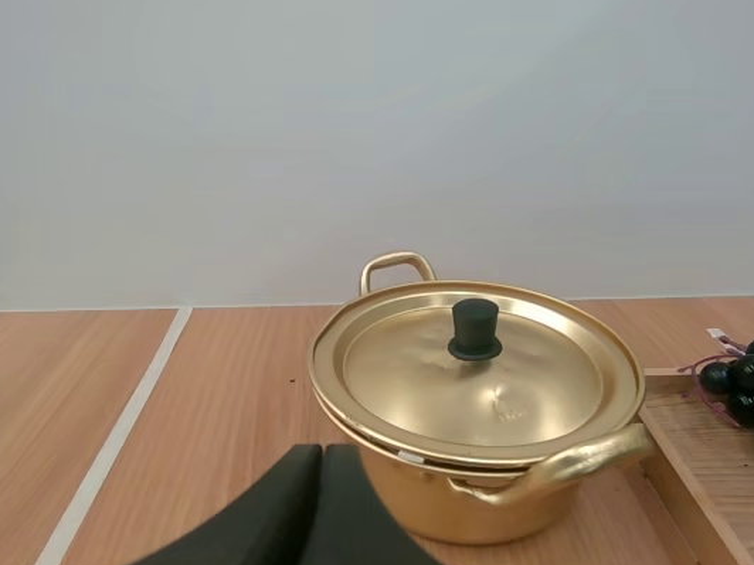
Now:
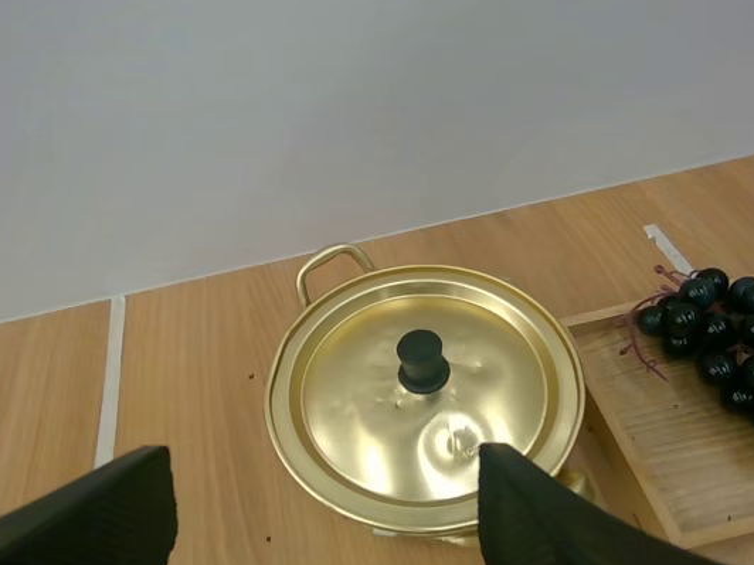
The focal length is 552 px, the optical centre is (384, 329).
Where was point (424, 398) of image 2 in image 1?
[472, 364]
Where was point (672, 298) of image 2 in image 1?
[739, 359]
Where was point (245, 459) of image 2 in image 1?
[268, 443]
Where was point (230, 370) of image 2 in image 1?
[273, 374]
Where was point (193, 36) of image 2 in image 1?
[322, 74]
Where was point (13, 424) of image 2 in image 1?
[52, 381]
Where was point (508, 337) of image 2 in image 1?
[564, 343]
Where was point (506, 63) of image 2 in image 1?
[580, 150]
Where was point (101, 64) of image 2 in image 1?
[244, 83]
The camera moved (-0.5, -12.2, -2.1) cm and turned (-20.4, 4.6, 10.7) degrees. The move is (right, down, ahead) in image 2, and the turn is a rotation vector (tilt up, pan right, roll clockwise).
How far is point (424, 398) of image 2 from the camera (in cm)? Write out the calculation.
In image 1: (472, 364)
Lens distortion: small
Corrected for the turn = (472, 364) rotated by (20.4, -4.6, -10.7) degrees = (416, 151)
Parallax in y = 151 − 398 = -247 px
Pixels from centre = 151 − 329 = -178 px
Depth = (focal length × move down − pixels from centre × move ahead) / parallax = (552 × (-12.2) − (-178) × (-2.1)) / (-247) = (-6734.4 − 373.8) / (-247) = -7108.2 / (-247) = 28.8 cm
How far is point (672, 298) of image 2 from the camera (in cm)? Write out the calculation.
In image 1: (739, 359)
Lens distortion: small
Corrected for the turn = (739, 359) rotated by (20.4, -4.6, -10.7) degrees = (681, 96)
Parallax in y = 96 − 298 = -202 px
Pixels from centre = 96 − 329 = -233 px
Depth = (focal length × move down − pixels from centre × move ahead) / parallax = (552 × (-12.2) − (-233) × (-2.1)) / (-202) = (-6734.4 − 489.3) / (-202) = -7223.7 / (-202) = 35.8 cm
